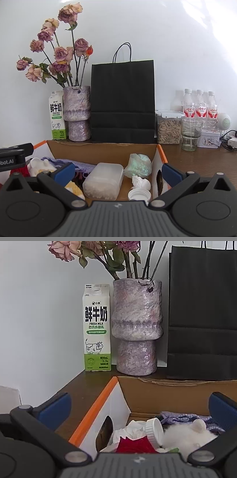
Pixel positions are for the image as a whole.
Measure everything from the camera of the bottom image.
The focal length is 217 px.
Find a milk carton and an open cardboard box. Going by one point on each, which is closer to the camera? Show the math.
Milk carton: at (97, 328), depth ≈ 56.3 cm
Open cardboard box: at (200, 390), depth ≈ 32.8 cm
Compare the depths: 32.8 < 56.3
Answer: open cardboard box
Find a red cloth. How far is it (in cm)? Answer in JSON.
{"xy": [133, 444], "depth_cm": 17.3}
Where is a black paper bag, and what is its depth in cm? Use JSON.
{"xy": [218, 313], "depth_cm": 49.8}
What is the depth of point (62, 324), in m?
0.684
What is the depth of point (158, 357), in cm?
60.9
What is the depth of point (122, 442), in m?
0.180
